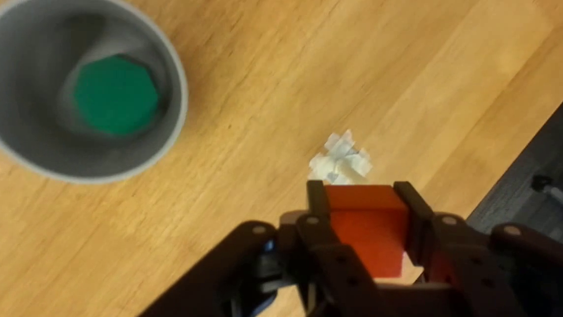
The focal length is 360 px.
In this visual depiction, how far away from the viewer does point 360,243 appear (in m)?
0.14

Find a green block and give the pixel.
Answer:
[116, 95]

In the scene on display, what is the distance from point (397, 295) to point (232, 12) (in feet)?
0.65

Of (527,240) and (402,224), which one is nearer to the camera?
(527,240)

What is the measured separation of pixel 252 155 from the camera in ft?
0.85

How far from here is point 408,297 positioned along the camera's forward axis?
0.09m

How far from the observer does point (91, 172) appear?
182 mm

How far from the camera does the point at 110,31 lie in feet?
0.69

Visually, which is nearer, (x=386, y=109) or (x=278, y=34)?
(x=278, y=34)

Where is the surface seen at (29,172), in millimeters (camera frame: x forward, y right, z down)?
(221, -150, 8)

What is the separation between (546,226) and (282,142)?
1.68m

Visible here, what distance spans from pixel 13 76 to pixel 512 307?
0.22 metres

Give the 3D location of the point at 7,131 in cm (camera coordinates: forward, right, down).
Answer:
(16.7, -12.3, -1.2)

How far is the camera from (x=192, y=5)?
0.22 metres

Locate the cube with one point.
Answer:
[370, 235]

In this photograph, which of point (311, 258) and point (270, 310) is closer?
point (311, 258)

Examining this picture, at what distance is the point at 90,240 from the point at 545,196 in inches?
66.20

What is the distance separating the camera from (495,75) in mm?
302

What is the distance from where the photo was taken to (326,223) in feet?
0.41
